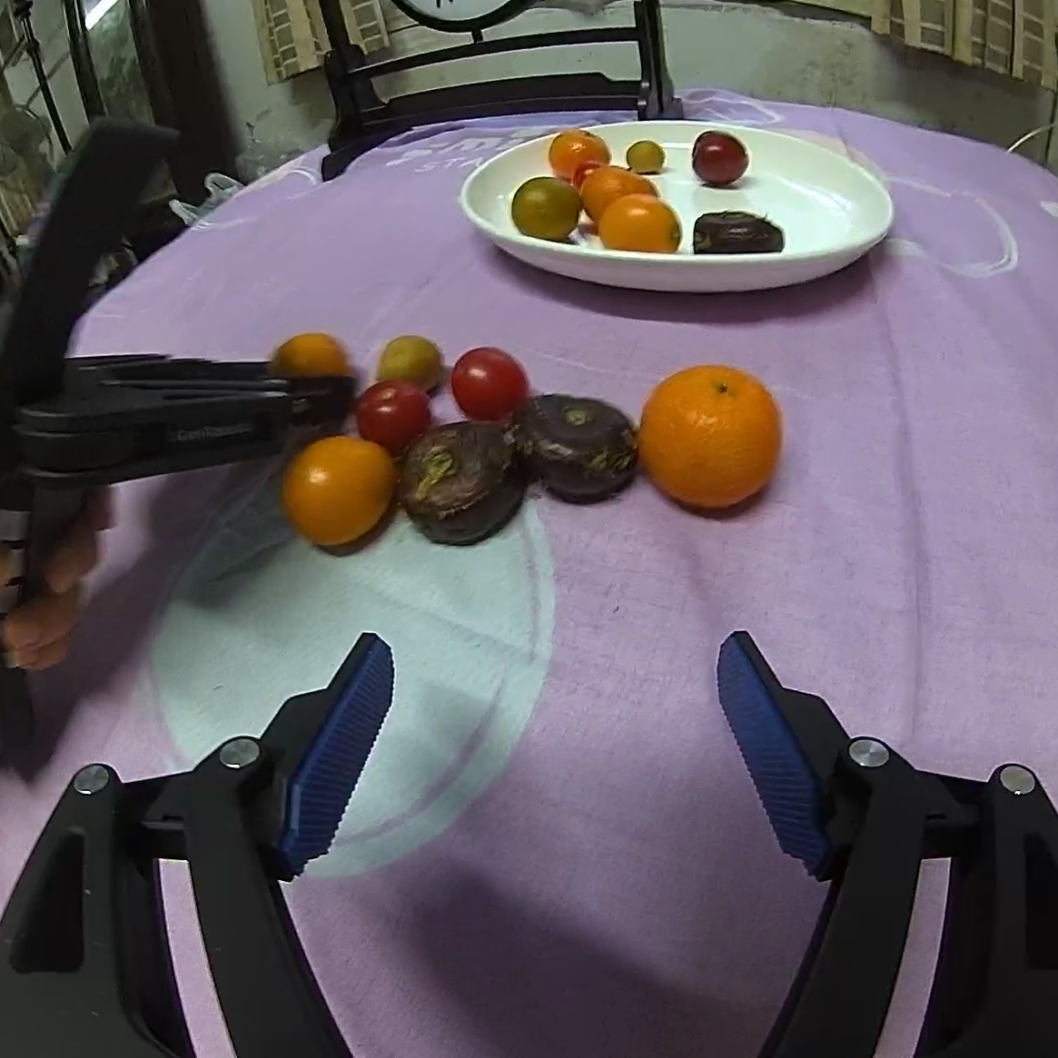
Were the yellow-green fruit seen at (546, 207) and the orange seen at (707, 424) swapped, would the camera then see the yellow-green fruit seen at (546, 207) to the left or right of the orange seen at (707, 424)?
Right

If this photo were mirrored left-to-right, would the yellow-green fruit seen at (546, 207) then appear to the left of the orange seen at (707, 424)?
No

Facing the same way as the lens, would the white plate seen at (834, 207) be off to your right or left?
Right

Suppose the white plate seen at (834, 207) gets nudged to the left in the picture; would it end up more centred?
Yes

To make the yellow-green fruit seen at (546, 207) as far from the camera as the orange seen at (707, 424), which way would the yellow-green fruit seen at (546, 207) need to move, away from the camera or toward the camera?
Toward the camera

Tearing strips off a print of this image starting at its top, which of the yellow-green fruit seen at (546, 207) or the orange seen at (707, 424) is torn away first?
The yellow-green fruit

